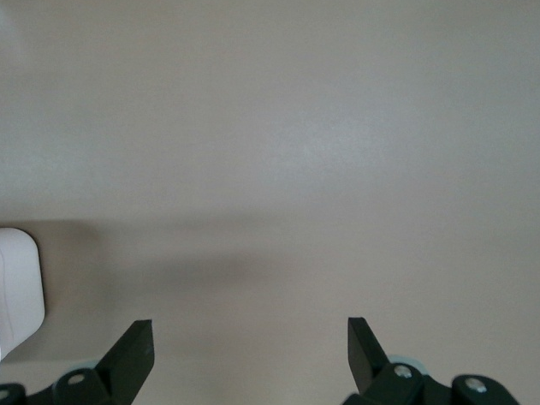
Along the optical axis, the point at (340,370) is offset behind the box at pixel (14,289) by 9cm.
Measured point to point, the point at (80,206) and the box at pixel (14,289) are 16cm apart.
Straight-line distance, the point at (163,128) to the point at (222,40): 18cm.
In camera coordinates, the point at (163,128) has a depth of 57cm.
